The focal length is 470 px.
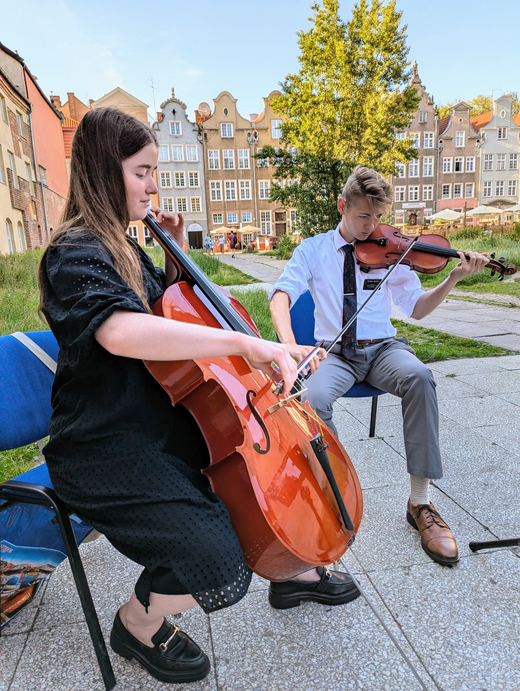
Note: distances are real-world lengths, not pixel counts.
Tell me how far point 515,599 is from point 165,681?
124cm

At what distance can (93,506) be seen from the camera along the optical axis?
1276 millimetres

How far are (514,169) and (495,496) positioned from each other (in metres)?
46.4

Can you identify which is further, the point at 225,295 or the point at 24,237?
the point at 24,237

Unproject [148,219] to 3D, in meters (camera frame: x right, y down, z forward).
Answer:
(-0.41, -0.46, 1.69)

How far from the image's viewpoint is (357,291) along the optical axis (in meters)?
2.62

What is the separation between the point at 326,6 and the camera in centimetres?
1568

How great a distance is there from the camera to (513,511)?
2.21 m

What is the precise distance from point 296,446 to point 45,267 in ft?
2.88

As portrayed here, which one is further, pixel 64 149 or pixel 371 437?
pixel 64 149

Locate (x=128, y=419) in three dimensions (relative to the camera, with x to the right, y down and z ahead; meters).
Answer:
(-0.36, 0.20, 1.28)

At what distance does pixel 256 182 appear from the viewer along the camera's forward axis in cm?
3803

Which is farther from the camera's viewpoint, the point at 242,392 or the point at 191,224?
the point at 191,224

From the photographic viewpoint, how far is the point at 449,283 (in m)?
2.35

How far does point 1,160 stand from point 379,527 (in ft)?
55.4

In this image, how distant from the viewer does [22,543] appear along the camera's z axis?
1564 millimetres

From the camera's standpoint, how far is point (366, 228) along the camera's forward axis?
2.56 metres

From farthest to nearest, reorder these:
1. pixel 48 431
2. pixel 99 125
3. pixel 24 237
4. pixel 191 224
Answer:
1. pixel 191 224
2. pixel 24 237
3. pixel 48 431
4. pixel 99 125

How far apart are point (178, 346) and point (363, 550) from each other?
1429mm

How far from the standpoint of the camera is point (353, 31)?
52.1ft

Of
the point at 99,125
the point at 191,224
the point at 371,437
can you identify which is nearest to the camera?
the point at 99,125

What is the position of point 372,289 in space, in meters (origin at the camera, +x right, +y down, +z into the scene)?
(0.64, -0.32, 2.64)

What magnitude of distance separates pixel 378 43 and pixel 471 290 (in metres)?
10.8
